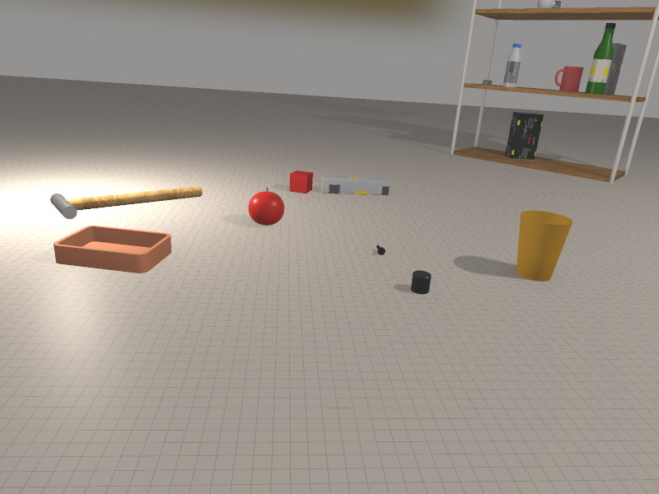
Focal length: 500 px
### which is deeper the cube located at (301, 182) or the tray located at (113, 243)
cube

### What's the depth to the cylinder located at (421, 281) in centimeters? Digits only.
76.2

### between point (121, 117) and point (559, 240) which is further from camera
point (121, 117)

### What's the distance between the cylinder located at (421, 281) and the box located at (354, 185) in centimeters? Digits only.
61.3

